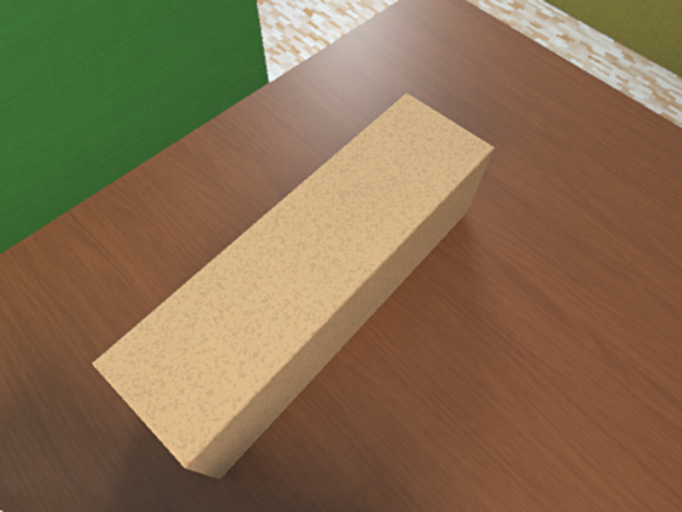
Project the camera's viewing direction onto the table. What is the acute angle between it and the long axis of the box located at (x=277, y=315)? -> 41 degrees
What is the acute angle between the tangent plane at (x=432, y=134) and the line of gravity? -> 90 degrees
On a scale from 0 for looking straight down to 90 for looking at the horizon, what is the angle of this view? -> 28 degrees
